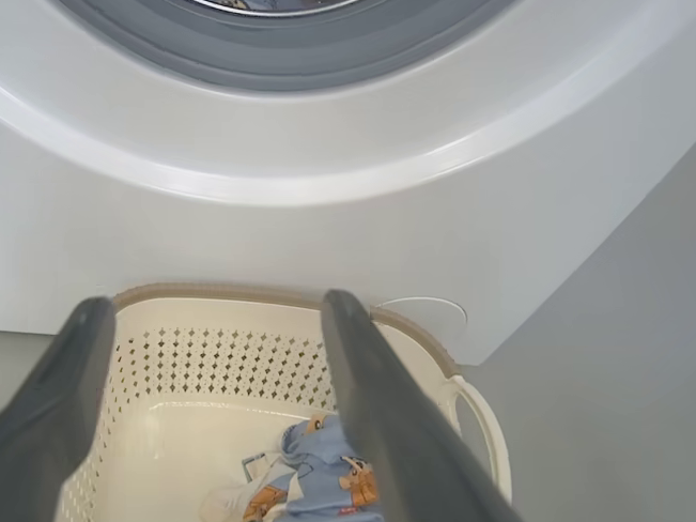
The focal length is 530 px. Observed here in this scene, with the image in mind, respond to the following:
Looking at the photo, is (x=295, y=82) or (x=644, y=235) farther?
(x=644, y=235)

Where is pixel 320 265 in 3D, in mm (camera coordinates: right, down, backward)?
(-22, 4, -410)

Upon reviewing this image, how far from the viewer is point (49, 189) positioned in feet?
0.999

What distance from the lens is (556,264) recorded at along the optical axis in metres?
0.451

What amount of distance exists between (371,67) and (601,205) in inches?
7.88

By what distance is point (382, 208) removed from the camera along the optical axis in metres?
0.368

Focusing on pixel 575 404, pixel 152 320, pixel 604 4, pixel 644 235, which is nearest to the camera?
pixel 604 4

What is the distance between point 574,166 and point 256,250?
0.214 m

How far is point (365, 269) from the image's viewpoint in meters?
0.421

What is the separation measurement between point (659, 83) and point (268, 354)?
12.64 inches

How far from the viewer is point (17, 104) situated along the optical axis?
0.265 metres

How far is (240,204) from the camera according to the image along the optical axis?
344 millimetres

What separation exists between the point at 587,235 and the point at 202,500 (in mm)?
353

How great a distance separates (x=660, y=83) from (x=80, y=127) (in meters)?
0.331

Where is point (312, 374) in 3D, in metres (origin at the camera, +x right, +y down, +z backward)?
(-0.031, 0.098, -0.467)

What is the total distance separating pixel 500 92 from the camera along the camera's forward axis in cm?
32.3

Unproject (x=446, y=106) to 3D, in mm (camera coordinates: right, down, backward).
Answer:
(57, -91, -326)

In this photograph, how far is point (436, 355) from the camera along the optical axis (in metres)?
0.420

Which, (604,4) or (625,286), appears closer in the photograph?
(604,4)

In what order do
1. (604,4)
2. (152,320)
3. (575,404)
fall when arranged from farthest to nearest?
(575,404), (152,320), (604,4)

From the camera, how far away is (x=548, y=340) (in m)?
0.645

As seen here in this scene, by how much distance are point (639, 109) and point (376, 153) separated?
14.9 centimetres

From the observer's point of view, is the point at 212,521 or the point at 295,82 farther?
the point at 212,521
